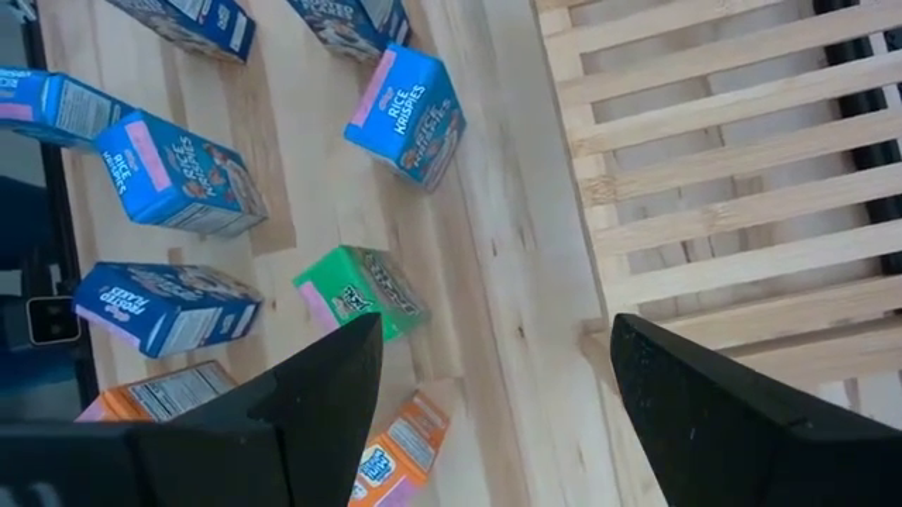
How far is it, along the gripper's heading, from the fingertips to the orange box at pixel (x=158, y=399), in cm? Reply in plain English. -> The along-axis distance from the fingertips to the orange box at pixel (x=158, y=399) works out to 18.6 cm.
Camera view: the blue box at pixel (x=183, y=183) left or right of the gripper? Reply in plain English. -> The blue box at pixel (x=183, y=183) lies to the gripper's left.
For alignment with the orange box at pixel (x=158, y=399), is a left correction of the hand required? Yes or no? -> yes
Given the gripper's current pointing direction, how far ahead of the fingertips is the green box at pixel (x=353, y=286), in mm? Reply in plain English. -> The fingertips would come level with the green box at pixel (x=353, y=286) after a forward move of 173 mm.
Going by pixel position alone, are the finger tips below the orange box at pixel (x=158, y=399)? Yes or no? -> No.
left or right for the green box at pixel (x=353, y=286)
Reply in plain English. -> From the hand's current position, the green box at pixel (x=353, y=286) is to the left.
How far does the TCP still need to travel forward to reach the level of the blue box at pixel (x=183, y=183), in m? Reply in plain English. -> In the pointing direction, the distance still to close between the jaws and the blue box at pixel (x=183, y=183) is 0.228 m.
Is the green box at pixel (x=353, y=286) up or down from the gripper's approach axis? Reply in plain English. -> For pointing at the green box at pixel (x=353, y=286), the required vertical shift in gripper coordinates is down.
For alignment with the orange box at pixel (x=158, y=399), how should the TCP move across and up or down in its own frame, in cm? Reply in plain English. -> Aligning the claw with the orange box at pixel (x=158, y=399) in the gripper's own frame takes 23.9 cm left and 16.7 cm down.
